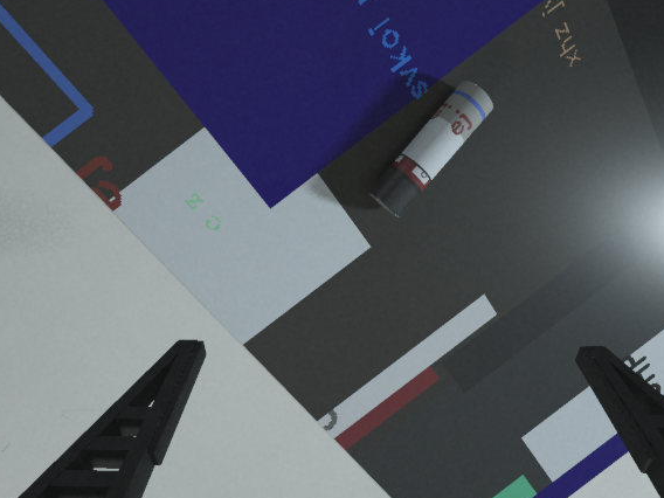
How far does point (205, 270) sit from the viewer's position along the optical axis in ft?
0.524

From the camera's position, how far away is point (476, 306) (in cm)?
18.4

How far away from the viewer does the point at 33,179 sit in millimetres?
143

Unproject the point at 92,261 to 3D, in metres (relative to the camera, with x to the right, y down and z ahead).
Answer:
(-0.081, 0.004, 0.153)

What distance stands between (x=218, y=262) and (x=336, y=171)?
0.053m

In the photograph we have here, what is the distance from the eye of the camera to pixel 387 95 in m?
0.156

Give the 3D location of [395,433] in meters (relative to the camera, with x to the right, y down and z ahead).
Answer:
(0.029, 0.083, 0.193)

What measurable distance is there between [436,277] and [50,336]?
0.469 feet

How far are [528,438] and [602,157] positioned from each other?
0.136 m

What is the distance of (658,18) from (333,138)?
0.134m

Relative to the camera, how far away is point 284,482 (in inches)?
7.46

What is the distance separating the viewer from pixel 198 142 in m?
0.149

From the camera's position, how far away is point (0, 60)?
134mm

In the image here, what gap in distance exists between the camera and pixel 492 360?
7.59 inches

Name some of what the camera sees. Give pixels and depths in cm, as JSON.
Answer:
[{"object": "battery", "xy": [431, 147], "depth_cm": 14.9}]
